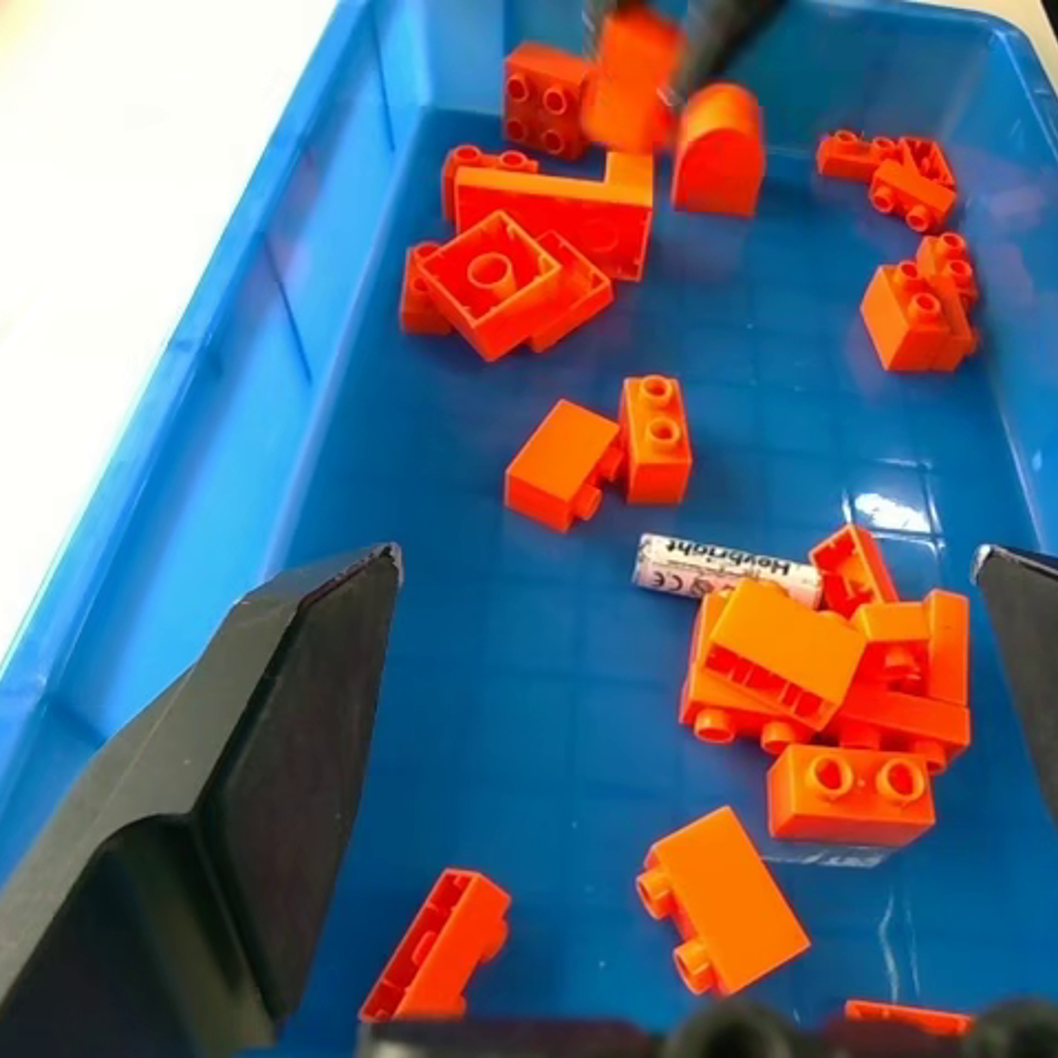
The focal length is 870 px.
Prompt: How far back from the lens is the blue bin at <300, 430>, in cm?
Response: 22.3

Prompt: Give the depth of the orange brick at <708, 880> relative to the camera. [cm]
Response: 16.6

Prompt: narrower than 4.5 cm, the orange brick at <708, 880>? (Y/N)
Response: Y.

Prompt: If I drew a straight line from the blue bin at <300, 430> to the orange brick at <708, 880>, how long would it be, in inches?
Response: 5.8

